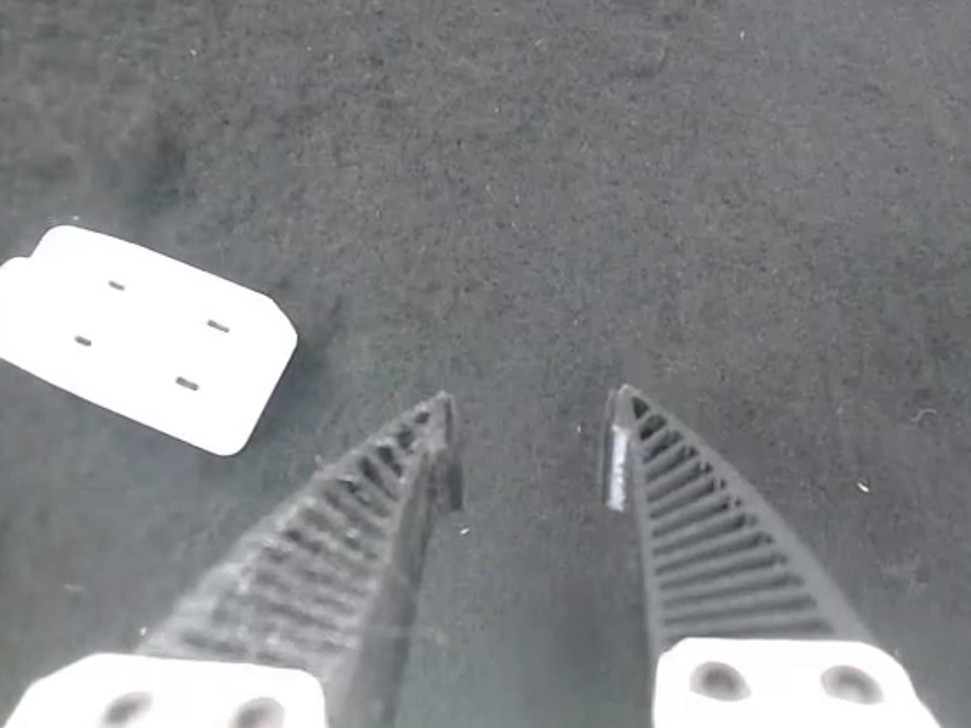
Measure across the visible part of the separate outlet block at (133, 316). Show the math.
Actual size: about 3.1 cm
Opposite edges: (96, 405), (160, 255)
Size in the image = sqrt((160 - 96)^2 + (405 - 255)^2) = 163 px
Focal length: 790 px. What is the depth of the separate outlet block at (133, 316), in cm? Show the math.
Distance from the camera = focal length * actual size / size in the image = 790 * 3.1 / 163 = 15.0 cm
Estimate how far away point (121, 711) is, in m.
0.073
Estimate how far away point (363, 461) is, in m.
0.111
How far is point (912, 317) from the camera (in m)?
0.186
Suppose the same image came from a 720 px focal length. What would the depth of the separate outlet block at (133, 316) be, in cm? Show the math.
Distance from the camera = focal length * actual size / size in the image = 720 * 3.1 / 163 = 13.7 cm
